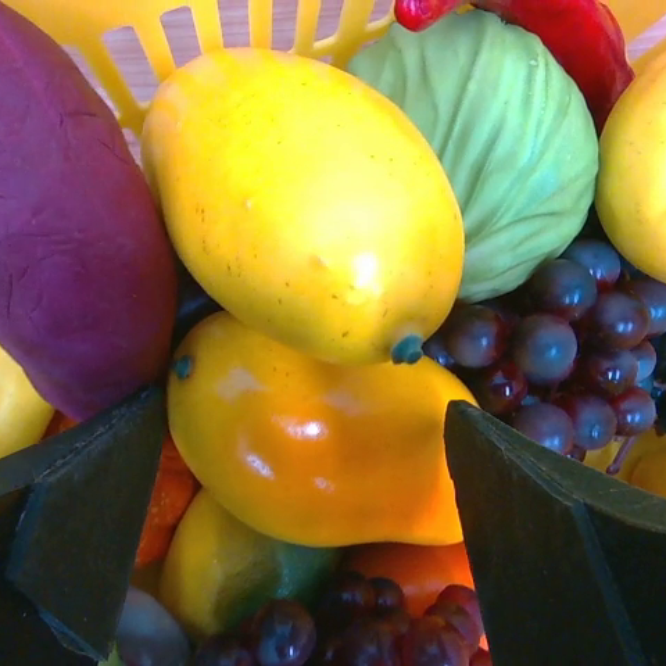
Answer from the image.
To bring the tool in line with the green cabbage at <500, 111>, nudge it right.
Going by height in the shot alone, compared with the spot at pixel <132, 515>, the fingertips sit higher.
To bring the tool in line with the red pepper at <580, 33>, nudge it right.
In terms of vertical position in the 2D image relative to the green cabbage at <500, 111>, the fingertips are further down.
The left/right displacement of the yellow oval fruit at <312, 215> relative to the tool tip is 0.1 in to the right.
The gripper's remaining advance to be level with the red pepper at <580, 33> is 4.2 in.
